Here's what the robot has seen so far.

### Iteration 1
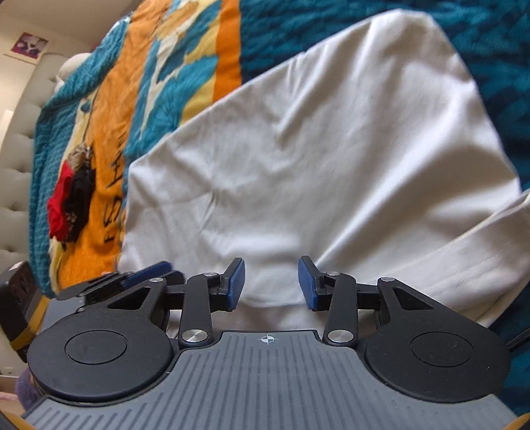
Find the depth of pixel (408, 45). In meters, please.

0.131


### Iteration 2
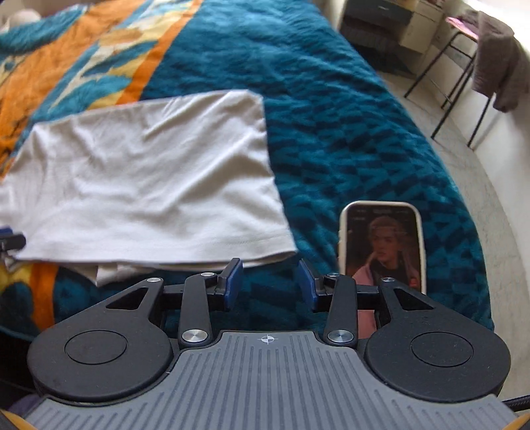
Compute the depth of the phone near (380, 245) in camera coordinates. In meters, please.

0.212

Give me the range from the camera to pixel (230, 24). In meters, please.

0.527

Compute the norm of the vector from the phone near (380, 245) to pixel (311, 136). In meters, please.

0.168

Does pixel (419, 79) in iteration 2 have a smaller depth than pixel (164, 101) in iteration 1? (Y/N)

N.

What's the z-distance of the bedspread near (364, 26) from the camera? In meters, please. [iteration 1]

0.152

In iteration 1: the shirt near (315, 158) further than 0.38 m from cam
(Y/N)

N.

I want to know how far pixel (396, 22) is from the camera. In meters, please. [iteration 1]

0.133

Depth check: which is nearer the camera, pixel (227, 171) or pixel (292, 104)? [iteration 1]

pixel (292, 104)

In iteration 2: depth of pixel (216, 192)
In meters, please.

0.240

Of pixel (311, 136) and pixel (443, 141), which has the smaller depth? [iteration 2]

pixel (311, 136)

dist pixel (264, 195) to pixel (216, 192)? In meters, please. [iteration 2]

0.048

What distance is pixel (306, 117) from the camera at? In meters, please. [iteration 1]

0.183

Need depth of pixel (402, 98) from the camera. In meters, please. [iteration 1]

0.136

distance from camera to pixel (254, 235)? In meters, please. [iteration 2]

0.207

